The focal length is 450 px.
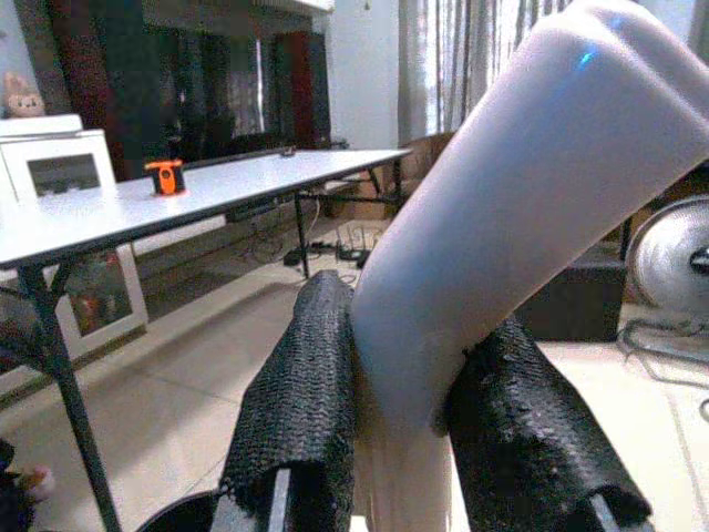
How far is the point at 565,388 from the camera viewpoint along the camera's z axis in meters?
0.062

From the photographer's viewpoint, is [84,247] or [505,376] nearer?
[505,376]

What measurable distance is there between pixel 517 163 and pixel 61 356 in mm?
894

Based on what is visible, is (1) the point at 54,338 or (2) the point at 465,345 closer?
(2) the point at 465,345

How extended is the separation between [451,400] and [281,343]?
0.094 ft

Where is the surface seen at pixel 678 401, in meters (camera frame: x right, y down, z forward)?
(0.833, 0.357, 1.141)

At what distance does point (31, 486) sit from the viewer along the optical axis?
40.11 inches

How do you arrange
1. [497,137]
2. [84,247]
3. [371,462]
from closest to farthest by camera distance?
1. [497,137]
2. [371,462]
3. [84,247]

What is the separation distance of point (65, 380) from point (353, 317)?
880 mm

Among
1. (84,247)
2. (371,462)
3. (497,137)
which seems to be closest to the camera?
(497,137)

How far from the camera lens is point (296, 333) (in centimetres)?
7.1

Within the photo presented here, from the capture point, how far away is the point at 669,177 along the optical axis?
0.199 feet

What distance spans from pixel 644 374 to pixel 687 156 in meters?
1.468

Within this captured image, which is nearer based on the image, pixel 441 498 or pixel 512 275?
pixel 512 275

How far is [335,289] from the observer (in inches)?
3.39

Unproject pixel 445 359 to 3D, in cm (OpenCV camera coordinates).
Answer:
(1.4, 1.5, 6.9)

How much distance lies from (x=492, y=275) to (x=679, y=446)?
49.93 inches

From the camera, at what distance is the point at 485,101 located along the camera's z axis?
0.208 ft

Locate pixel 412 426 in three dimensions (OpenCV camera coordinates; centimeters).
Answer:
(1.0, 2.8, 7.6)

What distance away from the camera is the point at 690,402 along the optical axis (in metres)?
1.133

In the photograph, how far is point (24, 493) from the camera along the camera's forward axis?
100.9cm

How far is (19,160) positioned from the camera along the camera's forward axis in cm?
134.6
